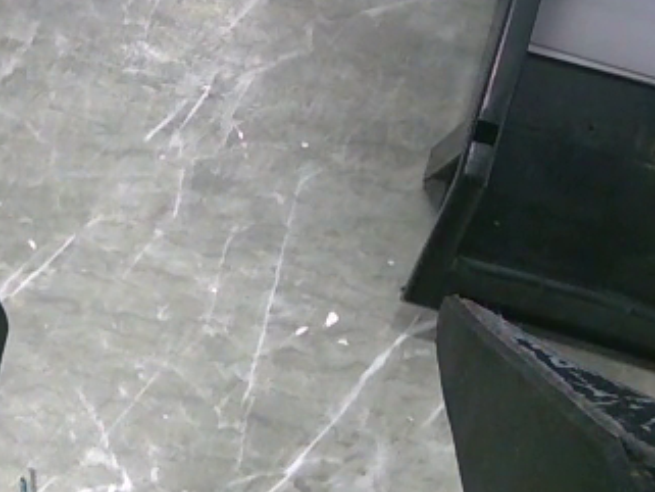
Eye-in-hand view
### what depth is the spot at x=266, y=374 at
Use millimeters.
Roughly 324 mm from the viewpoint.

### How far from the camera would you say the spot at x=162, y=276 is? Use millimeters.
I'd say 323 mm.

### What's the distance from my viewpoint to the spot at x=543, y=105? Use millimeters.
I'd estimate 335 mm.

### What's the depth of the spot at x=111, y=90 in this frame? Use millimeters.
The camera is 326 mm from the spot at x=111, y=90.

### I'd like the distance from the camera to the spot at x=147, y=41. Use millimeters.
329 mm or so.

